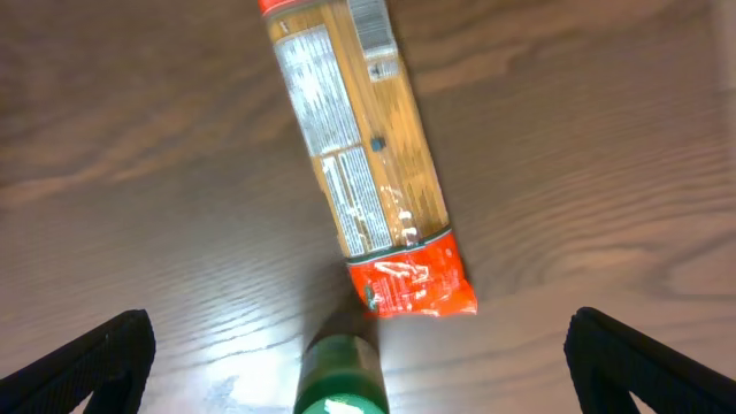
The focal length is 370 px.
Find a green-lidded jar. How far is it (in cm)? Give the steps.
Position in the image: (340, 380)
Edges: (301, 374), (381, 374)
Apparent size = 381 - 301 = 80 px
Real size ≈ 5.8 cm
Distance from the camera = focal length * real size / apparent size = 370 * 5.8 / 80 = 26.8 cm
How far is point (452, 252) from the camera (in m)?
0.282
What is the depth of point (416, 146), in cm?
26.9
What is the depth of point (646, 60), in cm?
30.1
